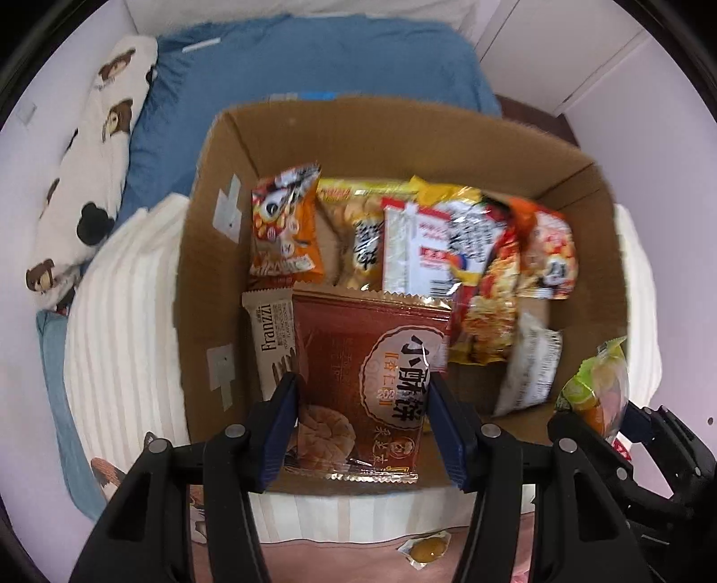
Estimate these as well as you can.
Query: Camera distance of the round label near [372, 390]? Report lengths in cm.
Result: Approx. 10.6 cm
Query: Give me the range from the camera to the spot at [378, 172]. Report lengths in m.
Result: Approx. 0.229 m
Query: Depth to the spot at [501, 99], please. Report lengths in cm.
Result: Approx. 126.0 cm
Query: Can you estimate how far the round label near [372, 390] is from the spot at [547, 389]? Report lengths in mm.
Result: Approx. 223 mm
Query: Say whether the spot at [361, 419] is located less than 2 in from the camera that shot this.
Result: No
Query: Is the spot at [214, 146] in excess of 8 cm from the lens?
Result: Yes
